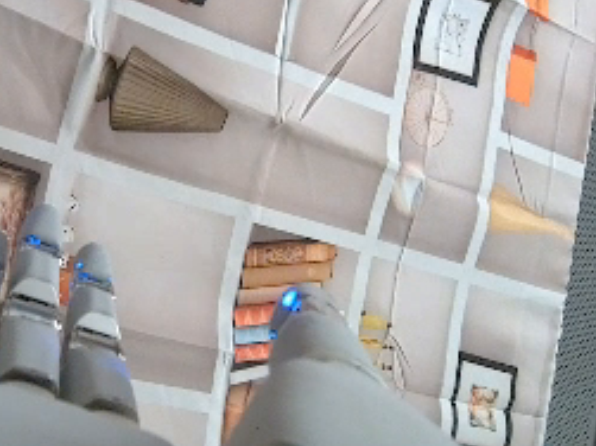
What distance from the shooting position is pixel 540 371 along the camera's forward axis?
0.773m

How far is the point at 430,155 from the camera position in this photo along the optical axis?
685 millimetres

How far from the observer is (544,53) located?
789 mm

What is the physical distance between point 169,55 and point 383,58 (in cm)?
25.5

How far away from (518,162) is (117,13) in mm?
514

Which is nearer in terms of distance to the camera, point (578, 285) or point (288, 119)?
point (288, 119)

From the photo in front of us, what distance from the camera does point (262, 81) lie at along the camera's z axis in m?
0.566

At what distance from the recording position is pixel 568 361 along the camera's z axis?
4.633ft

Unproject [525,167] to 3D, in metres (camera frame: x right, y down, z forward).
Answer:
(0.255, -0.059, 0.767)

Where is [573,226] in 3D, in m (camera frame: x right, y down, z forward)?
(0.323, 0.008, 0.811)

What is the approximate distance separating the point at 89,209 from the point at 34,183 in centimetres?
5.7

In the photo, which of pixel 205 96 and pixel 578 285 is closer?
pixel 205 96

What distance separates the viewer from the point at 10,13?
16.52 inches

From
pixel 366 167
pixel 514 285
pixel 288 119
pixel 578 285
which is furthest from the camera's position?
pixel 578 285

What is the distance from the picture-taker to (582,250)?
4.749 feet

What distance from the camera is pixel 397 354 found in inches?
25.97

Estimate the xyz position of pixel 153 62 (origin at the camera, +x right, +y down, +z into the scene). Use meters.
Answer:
(-0.138, -0.143, 0.495)

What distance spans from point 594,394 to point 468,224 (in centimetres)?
84.6

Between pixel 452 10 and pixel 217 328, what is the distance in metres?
0.440

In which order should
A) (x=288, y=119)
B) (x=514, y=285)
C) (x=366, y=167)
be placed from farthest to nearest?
(x=514, y=285)
(x=366, y=167)
(x=288, y=119)

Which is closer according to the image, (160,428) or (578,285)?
(160,428)

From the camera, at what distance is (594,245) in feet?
4.713

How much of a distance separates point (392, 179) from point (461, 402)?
0.850ft
